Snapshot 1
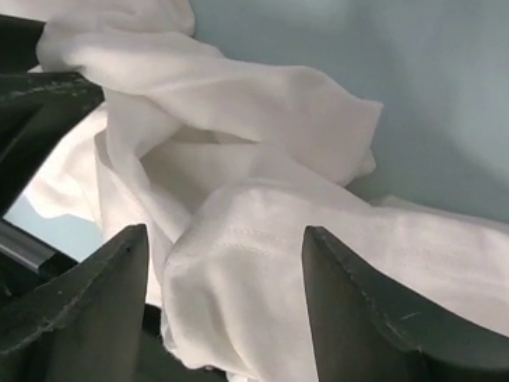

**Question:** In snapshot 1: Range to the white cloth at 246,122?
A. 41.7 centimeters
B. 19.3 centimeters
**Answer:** B

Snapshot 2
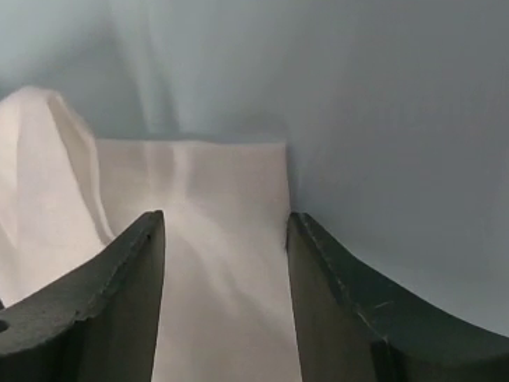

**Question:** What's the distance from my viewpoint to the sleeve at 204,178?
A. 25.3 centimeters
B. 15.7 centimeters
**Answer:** B

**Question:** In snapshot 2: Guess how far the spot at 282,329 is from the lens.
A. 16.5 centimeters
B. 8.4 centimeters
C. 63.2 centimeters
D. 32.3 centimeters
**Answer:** A

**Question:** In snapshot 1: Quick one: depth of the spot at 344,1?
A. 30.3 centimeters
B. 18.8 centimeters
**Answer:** B

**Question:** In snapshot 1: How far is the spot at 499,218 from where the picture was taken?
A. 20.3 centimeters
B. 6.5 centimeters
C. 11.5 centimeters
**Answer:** A

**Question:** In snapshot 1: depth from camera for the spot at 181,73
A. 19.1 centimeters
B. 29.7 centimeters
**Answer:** A

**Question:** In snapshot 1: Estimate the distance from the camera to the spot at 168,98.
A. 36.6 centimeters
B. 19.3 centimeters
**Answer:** B

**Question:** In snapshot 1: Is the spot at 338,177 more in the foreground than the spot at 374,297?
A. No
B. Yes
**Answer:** A

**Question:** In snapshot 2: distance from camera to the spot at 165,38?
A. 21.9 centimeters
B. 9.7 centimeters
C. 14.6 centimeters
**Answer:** C

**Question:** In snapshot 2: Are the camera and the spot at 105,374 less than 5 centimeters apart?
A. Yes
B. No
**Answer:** B

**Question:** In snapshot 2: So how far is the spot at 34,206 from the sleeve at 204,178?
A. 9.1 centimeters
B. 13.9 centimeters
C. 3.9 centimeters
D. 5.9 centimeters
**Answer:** D

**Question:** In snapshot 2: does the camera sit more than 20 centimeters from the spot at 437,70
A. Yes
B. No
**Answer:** B

